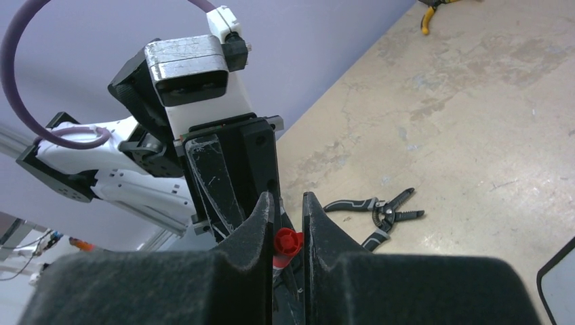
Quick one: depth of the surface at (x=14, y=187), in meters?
0.718
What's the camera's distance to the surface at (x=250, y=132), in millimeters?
198
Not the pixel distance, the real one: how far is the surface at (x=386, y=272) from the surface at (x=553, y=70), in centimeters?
52.0
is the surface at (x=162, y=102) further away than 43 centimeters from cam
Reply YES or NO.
NO
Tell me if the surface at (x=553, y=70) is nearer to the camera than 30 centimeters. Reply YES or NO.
NO
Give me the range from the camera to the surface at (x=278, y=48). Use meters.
0.669
